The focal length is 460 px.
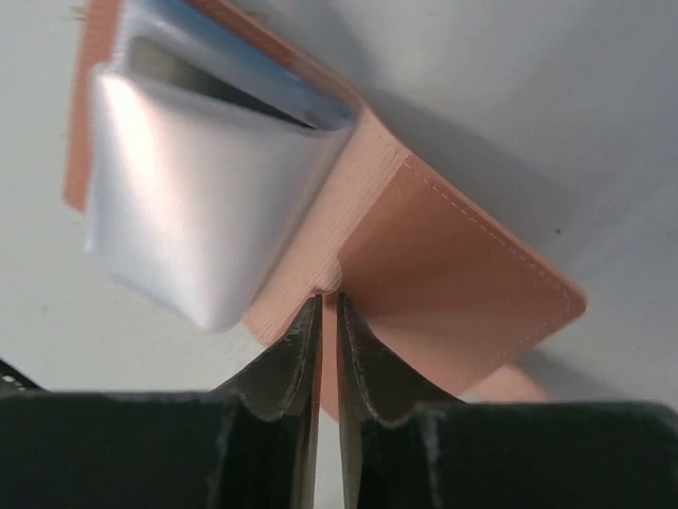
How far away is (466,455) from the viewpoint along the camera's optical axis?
0.101 feet

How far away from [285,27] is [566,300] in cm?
10.7

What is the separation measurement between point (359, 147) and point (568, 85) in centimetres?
5.3

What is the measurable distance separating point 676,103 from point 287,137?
0.294 feet

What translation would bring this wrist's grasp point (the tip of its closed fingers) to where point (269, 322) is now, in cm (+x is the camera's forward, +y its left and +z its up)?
(2.9, 2.4, -1.0)

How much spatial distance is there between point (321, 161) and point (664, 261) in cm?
9.6

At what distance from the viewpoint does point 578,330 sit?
14.3 centimetres

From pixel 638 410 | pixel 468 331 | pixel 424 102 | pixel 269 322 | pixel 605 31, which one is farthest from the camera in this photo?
pixel 269 322

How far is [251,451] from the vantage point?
0.041 m

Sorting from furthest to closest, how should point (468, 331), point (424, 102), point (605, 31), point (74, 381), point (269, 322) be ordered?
point (74, 381) > point (269, 322) > point (468, 331) > point (424, 102) > point (605, 31)

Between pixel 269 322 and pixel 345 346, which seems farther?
pixel 269 322

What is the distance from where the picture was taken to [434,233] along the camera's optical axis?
13.1cm

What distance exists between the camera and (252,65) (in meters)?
0.115

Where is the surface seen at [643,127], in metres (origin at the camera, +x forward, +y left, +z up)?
(0.107, -0.072, 0.030)

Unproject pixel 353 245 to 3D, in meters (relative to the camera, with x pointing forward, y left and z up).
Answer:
(0.143, -0.004, 0.003)

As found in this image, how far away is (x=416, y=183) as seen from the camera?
12.5 centimetres

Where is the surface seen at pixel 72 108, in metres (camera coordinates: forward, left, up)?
(0.157, 0.093, 0.051)

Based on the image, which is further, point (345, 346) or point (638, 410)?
point (345, 346)

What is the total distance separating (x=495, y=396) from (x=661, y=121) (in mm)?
103

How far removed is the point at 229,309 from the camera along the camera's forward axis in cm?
15.3

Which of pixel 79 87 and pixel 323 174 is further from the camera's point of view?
pixel 79 87

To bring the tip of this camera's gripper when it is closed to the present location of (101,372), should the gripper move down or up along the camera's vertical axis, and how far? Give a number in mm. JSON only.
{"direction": "down", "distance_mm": 50}

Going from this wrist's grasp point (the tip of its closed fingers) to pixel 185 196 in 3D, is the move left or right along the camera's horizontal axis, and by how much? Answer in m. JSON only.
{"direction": "left", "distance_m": 0.038}

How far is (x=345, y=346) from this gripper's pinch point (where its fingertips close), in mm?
46

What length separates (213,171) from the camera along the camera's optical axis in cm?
11.9

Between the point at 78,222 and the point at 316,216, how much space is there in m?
0.113

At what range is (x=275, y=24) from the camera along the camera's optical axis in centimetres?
12.0
